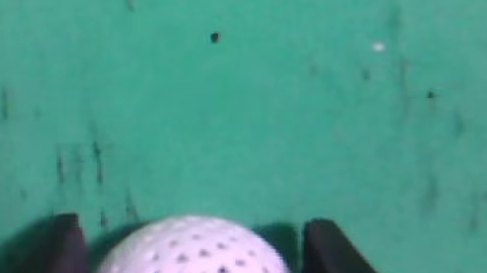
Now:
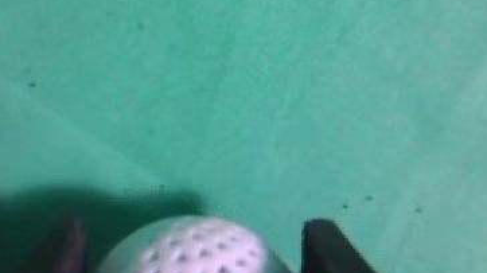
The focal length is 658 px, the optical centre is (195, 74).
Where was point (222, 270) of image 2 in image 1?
moved
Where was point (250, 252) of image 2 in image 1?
moved
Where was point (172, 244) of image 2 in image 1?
moved
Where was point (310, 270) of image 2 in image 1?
on the gripper
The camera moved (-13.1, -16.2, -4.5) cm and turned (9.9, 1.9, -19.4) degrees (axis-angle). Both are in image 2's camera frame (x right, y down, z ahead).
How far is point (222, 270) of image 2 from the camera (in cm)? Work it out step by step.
Match in image 1: it moved, so can't triangulate
Estimated depth ~ 11.1 cm
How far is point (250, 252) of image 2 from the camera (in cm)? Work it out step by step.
Match in image 1: it moved, so can't triangulate
Estimated depth ~ 11.5 cm
